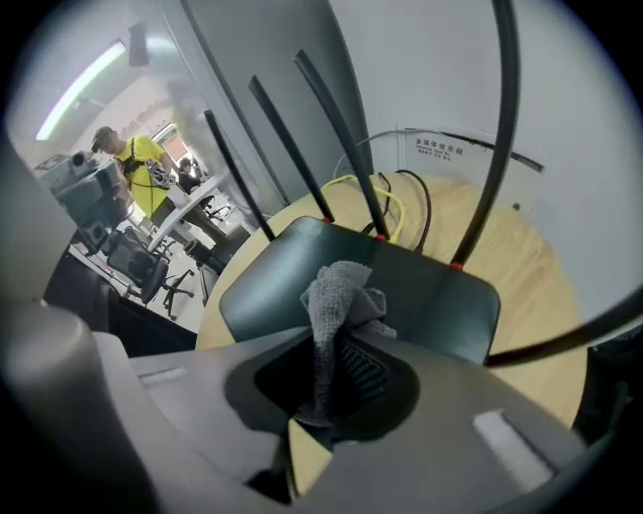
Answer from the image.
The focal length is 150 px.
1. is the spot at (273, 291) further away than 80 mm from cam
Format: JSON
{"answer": true}
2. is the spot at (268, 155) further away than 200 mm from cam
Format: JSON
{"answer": true}
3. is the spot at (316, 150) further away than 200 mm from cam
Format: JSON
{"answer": true}
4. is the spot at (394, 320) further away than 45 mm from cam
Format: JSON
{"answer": true}
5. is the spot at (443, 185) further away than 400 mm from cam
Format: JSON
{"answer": false}
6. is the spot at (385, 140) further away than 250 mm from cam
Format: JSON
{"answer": true}
